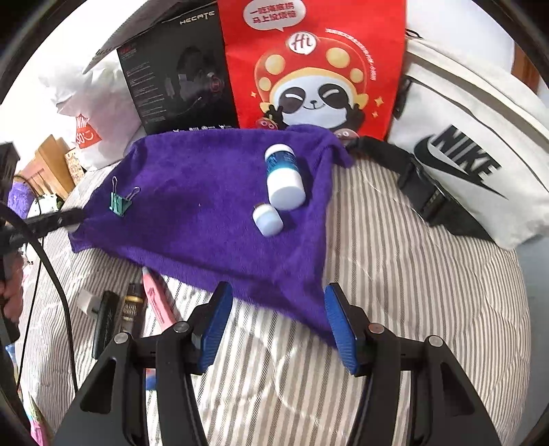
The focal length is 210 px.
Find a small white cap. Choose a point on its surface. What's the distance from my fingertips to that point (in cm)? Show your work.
Where the fingertips would meet: pixel (280, 291), depth ≈ 12.9 cm
Small white cap: pixel (268, 219), depth ≈ 19.0 cm
Ahead = object depth − fingertip depth = 19.0 − 12.9 = 6.1 cm
Right of the fingertips ≈ -1.1 cm
Down from the fingertips ≈ -4.9 cm
Straight-line distance = √(ahead² + right² + down²) = √(6.1² + (-1.1)² + (-4.9)²) = 7.9 cm
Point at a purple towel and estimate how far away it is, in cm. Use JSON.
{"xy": [205, 219], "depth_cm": 22.2}
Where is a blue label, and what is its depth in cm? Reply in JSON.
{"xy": [282, 161], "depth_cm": 21.5}
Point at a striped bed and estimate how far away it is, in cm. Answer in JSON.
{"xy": [412, 274], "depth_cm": 17.3}
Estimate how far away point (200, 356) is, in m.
0.06
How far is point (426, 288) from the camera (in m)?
0.16
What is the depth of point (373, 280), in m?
0.18
